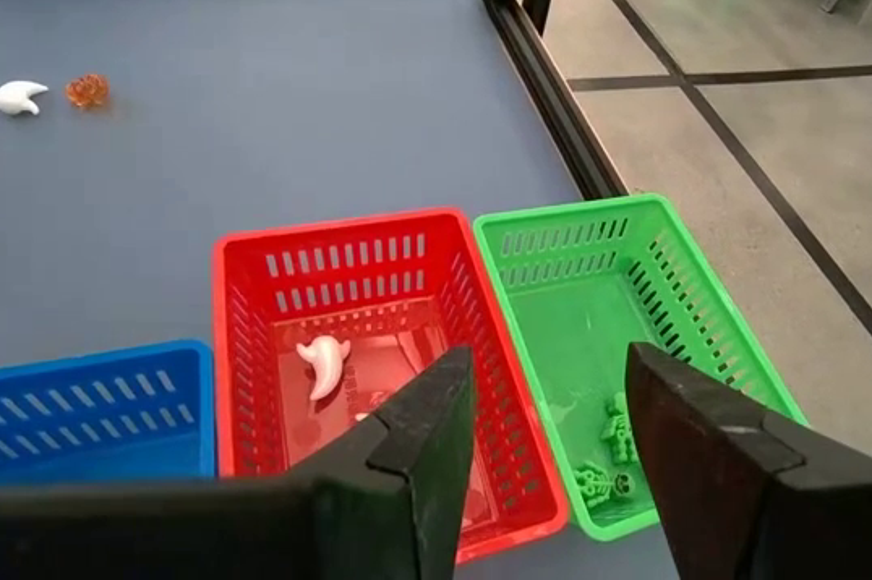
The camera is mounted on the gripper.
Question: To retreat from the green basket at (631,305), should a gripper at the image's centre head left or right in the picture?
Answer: left

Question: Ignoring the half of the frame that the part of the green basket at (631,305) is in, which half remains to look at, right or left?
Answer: left

